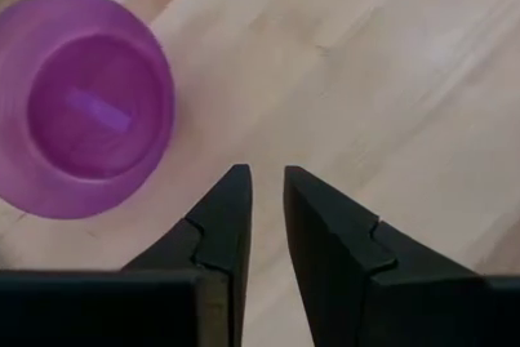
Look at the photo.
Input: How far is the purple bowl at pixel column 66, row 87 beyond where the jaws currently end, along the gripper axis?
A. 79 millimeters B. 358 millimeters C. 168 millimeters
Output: C. 168 millimeters
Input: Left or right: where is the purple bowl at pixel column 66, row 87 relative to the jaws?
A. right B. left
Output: B. left
